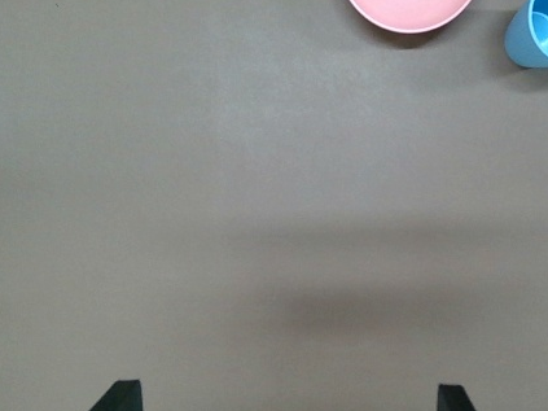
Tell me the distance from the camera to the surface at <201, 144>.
0.546 metres
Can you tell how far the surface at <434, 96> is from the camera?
0.506 metres
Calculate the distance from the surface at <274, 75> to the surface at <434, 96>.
0.168 metres
